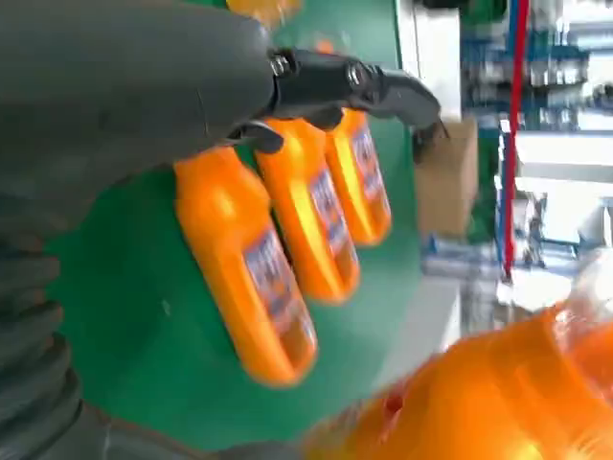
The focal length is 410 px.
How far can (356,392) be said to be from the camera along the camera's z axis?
75.6cm

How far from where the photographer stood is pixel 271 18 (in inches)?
17.29

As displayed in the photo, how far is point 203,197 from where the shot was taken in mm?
339

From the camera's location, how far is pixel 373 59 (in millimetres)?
683

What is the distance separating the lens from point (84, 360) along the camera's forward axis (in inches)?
11.43

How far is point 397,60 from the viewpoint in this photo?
77.4cm

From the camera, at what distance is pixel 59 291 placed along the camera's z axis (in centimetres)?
27.2
